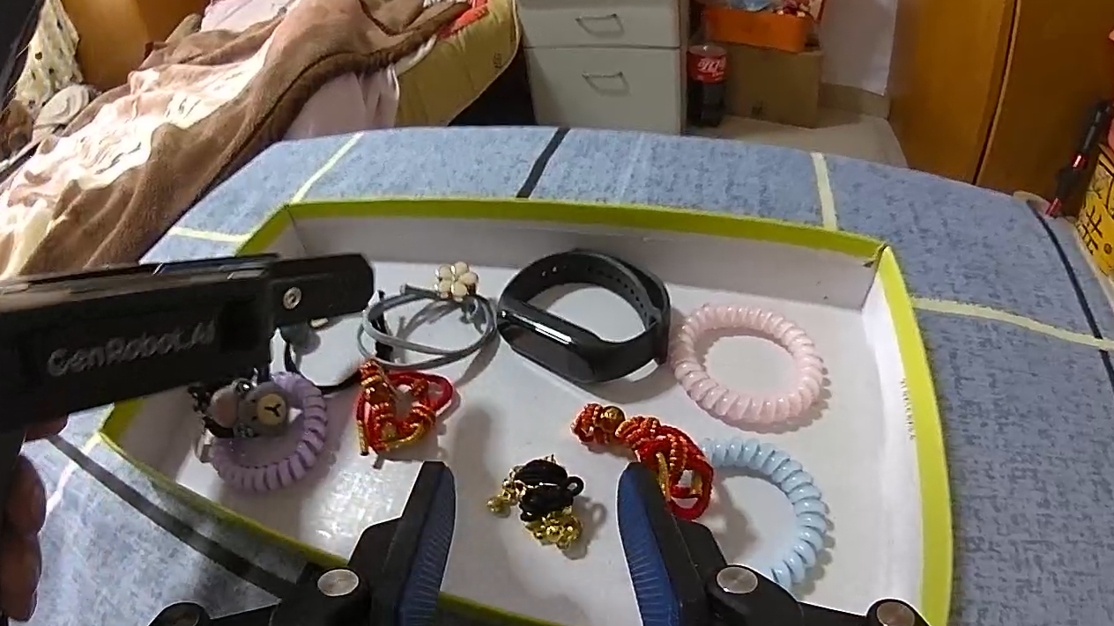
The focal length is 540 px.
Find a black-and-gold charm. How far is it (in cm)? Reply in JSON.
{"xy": [538, 489], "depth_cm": 14.6}
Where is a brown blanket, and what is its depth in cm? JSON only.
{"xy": [210, 99], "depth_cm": 82.5}
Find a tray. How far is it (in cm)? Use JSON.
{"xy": [871, 445], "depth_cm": 15.1}
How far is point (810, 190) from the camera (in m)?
0.246
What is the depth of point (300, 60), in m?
0.667
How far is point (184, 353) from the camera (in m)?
0.080
